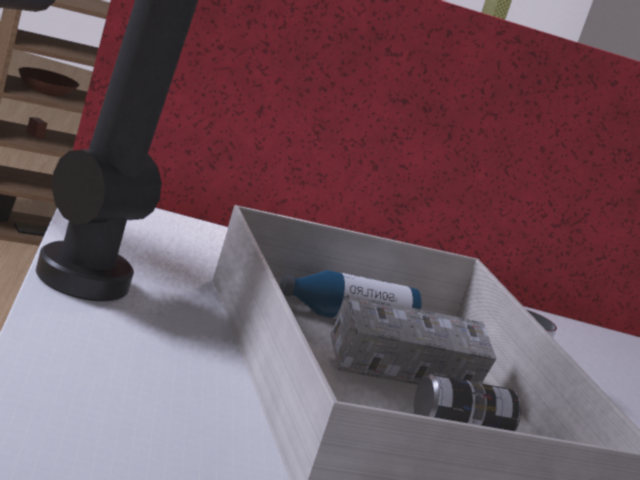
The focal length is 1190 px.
point-to-point distance the box located at (409, 343)–the can located at (467, 402): 0.13 m
direct distance the bottle located at (338, 285)–the point at (299, 234): 0.10 m
farther from viewpoint the bottle located at (338, 285) vs the point at (285, 333): the bottle located at (338, 285)
